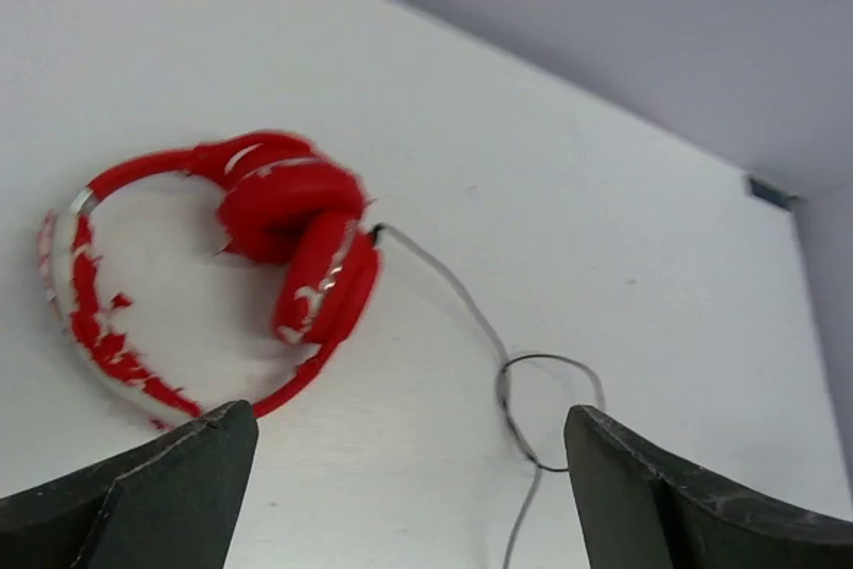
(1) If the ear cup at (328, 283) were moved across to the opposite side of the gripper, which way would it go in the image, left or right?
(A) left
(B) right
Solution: B
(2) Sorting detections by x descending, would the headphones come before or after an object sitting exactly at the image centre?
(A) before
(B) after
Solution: B
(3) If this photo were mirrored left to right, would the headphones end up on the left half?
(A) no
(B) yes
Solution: A
